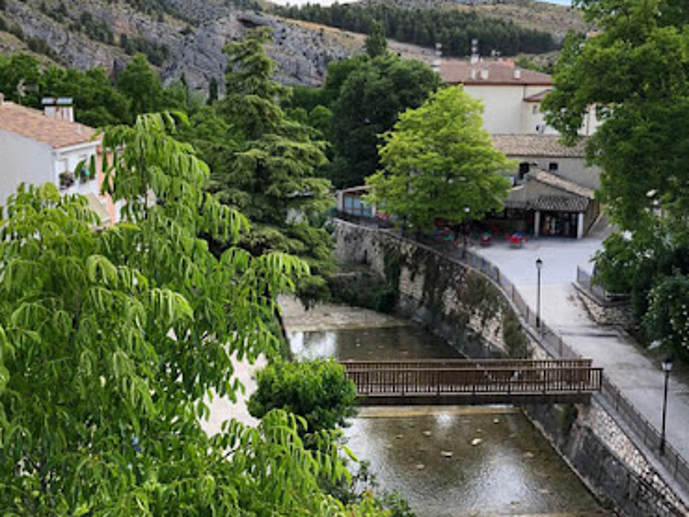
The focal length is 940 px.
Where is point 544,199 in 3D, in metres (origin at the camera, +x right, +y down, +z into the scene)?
(10.02, -2.91, 47.20)

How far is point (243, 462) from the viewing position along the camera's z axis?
543cm

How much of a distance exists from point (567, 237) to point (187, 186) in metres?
44.0

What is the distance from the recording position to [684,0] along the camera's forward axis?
2479 centimetres

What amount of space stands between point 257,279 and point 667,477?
15.5m

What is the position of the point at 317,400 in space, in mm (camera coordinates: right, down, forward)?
(-525, 2767, 18031)

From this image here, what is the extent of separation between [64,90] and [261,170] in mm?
26264

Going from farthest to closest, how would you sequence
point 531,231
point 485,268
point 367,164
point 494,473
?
point 367,164, point 531,231, point 485,268, point 494,473

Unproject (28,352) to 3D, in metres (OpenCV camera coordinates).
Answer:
(-1.61, 0.48, 4.74)

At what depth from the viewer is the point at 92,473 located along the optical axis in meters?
4.85

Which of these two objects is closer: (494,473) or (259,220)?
(494,473)

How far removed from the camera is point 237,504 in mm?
5189

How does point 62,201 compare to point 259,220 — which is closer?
point 62,201

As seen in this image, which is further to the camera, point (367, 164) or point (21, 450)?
point (367, 164)

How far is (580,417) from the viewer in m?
23.4

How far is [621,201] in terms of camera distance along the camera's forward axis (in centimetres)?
2579

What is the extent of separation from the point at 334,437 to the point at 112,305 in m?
1.77

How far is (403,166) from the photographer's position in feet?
143

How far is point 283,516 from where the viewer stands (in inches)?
205

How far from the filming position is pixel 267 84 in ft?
98.2

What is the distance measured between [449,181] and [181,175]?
1480 inches

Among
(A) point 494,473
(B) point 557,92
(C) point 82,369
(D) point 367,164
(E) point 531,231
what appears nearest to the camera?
(C) point 82,369

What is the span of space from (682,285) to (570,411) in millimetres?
4645
